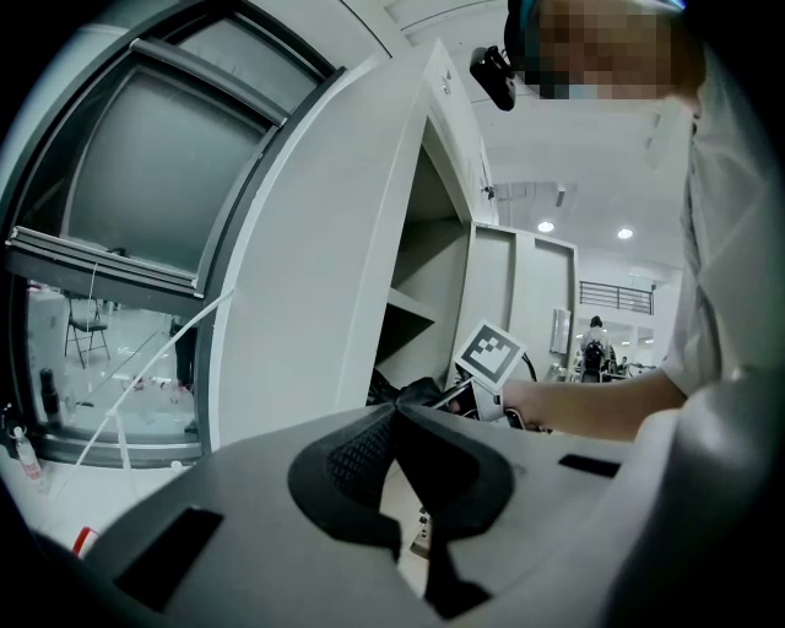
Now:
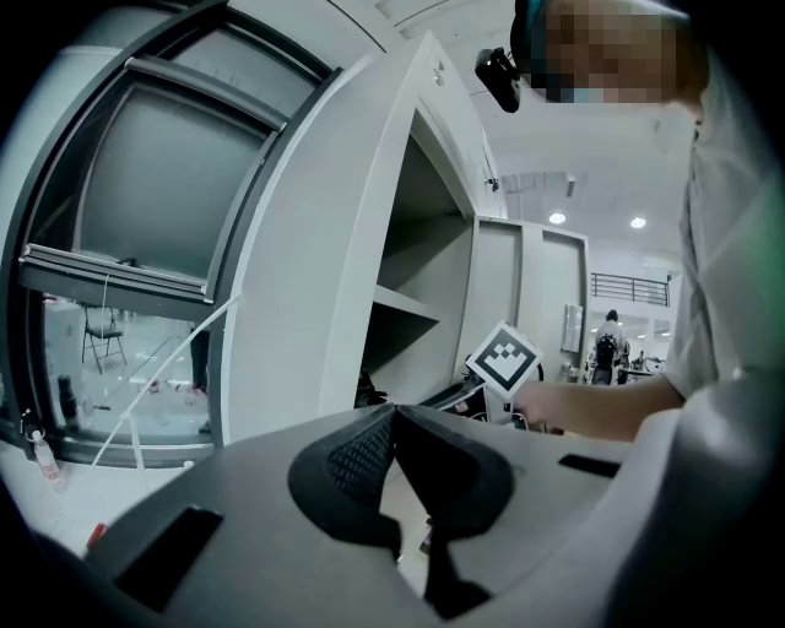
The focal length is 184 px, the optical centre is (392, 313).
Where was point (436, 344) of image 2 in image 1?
[431, 344]
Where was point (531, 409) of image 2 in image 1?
[526, 406]
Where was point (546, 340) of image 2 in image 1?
[535, 341]
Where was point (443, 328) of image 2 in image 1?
[438, 328]
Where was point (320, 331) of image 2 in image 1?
[338, 327]
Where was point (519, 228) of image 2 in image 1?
[513, 235]
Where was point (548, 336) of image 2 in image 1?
[538, 338]
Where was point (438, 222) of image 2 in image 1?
[435, 226]
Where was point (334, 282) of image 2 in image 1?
[353, 279]
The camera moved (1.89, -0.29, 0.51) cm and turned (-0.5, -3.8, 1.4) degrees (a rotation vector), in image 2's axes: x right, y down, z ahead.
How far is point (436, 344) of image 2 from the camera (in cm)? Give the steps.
Same point in image 1: (431, 344)
Lens distortion: small
Corrected for the turn = (431, 344) rotated by (0.5, 3.8, -1.4) degrees = (445, 342)
Shift in x = 445 - 436 = 9 px, too small to triangulate
Estimated depth: about 37.5 cm
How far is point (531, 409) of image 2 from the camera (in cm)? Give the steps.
Same point in image 1: (526, 406)
Lens distortion: too large to triangulate
Estimated depth: about 18.3 cm
